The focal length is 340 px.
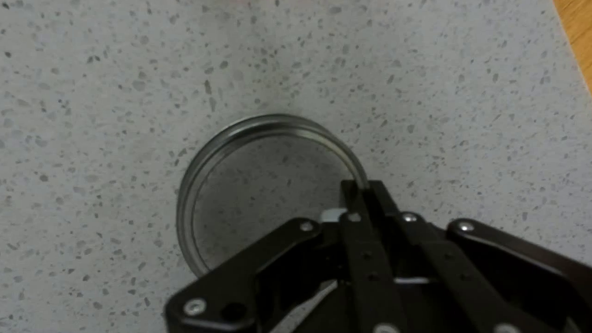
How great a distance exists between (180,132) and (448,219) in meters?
0.156

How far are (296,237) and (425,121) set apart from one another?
106 millimetres

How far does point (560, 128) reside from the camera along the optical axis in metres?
0.205

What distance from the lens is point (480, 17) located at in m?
0.173

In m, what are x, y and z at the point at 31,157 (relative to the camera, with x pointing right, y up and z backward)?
(-0.107, 0.004, -0.136)

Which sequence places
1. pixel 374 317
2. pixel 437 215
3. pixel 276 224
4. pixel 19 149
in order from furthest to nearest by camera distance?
pixel 437 215 → pixel 276 224 → pixel 19 149 → pixel 374 317

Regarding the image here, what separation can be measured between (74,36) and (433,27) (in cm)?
15.8

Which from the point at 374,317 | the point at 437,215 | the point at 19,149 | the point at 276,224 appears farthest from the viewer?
the point at 437,215

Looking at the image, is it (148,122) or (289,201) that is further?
(289,201)

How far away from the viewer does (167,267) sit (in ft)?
0.533

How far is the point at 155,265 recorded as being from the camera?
16.1cm

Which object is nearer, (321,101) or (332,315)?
(332,315)

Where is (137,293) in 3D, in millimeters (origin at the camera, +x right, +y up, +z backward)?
(-77, -60, -162)

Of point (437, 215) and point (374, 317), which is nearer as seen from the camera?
point (374, 317)

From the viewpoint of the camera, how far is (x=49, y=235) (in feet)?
0.476

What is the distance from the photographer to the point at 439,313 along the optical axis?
8.4cm

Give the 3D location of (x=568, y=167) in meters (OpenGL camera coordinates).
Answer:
(0.171, 0.000, -0.215)

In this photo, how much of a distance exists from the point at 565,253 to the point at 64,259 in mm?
300

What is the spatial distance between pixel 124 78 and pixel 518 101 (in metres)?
0.202

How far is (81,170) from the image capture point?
0.466 feet

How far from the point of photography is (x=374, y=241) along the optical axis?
105 millimetres

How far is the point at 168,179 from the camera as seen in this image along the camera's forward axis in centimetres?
15.2

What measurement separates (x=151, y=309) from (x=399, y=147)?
0.149m
